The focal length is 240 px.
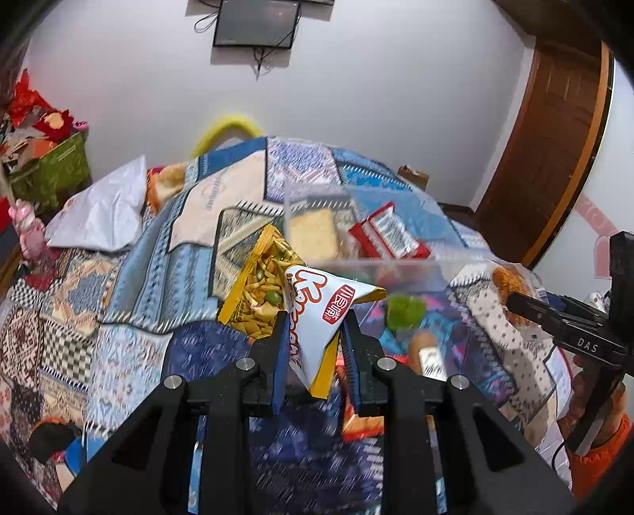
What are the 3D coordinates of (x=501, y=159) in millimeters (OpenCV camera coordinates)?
(1619, -853, 1568)

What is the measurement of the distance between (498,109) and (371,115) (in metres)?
1.211

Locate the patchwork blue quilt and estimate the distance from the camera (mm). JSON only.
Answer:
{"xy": [131, 277], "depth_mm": 288}

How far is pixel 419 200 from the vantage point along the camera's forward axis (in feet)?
1.283

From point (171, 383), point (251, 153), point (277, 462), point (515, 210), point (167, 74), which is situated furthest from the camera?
point (515, 210)

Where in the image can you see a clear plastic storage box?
[396,262]

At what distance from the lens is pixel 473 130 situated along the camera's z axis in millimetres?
1439

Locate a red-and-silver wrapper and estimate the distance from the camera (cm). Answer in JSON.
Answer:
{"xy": [388, 234], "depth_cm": 32.9}

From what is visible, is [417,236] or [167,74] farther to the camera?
[167,74]

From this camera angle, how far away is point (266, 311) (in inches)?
5.09

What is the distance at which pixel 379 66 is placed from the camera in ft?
3.461

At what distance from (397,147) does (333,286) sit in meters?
1.631

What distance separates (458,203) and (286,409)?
231.4 cm

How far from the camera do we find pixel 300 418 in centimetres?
18.4

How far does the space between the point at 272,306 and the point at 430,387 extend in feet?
0.299

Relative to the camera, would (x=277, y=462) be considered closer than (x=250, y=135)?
Yes

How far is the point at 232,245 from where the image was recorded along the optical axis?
0.362 m

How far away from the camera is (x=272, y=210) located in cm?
43.0

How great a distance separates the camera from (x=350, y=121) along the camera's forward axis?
4.214ft

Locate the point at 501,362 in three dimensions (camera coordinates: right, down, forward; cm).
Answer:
(24.9, 14.5, 23.6)

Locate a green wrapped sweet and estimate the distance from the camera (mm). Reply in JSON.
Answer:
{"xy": [403, 312], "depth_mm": 266}

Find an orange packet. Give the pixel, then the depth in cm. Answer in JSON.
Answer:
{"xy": [363, 424], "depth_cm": 15.3}
